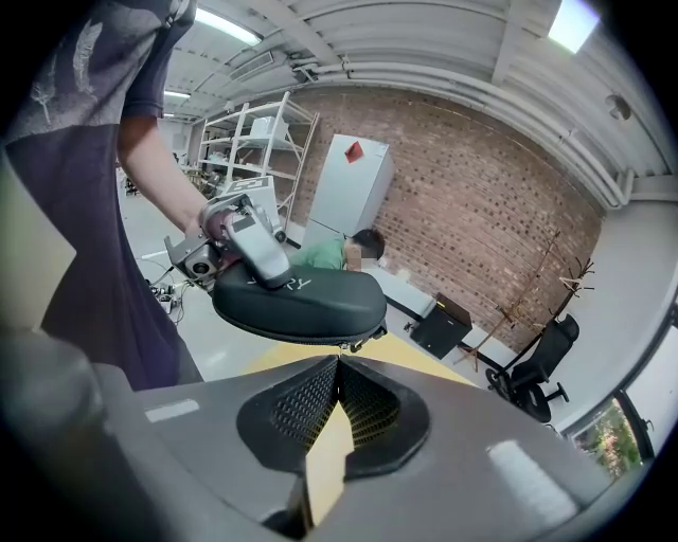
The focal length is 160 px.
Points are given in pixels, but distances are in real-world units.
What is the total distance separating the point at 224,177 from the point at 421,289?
3.659 metres

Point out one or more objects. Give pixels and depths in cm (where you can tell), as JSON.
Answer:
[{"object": "tall white cabinet", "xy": [349, 191], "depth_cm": 125.2}, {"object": "brick wall", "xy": [478, 233], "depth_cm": 129.3}, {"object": "white shelf", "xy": [249, 139], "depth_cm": 156.6}, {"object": "zipper", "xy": [352, 339]}, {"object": "case", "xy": [301, 301]}]

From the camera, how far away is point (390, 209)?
1.674 m

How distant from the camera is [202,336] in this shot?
0.864 meters

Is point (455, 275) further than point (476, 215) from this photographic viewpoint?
Yes

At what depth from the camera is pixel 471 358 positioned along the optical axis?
147.4 centimetres

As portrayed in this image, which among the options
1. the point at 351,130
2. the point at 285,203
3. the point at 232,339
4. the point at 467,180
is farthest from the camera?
the point at 285,203

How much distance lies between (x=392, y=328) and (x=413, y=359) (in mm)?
1308

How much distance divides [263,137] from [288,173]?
67.7 cm

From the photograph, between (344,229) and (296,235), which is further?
(296,235)

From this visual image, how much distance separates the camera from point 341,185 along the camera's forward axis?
1264 mm

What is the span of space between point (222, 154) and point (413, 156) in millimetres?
3205

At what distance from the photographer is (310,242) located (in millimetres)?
1599

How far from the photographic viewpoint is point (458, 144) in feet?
3.667

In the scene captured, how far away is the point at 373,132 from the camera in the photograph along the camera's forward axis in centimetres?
146.8

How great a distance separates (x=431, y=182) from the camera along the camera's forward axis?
1382 millimetres

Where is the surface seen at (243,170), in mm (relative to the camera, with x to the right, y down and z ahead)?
(-1708, -1835, 2290)

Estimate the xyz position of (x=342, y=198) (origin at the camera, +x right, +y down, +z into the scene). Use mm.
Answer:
(26, -653, 1297)
